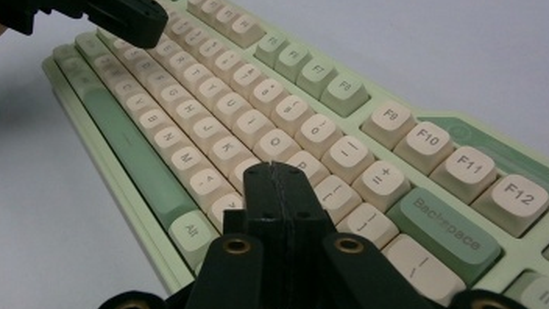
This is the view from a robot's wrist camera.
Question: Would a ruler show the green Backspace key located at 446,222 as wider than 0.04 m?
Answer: No

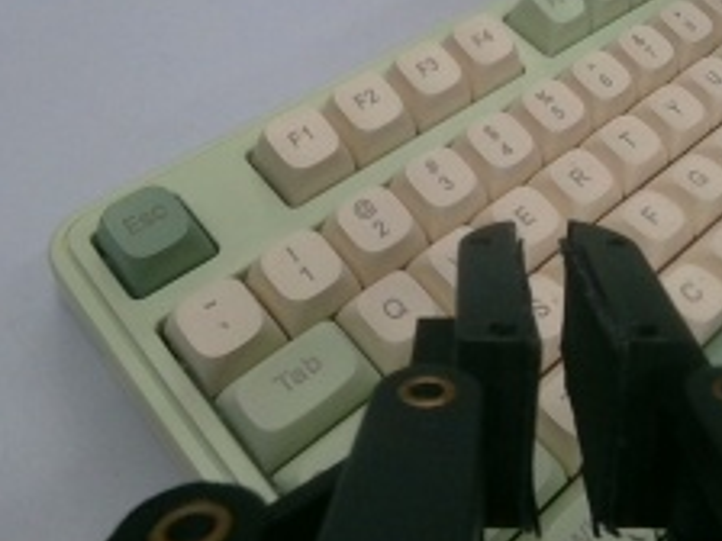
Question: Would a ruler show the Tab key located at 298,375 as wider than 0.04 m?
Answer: No

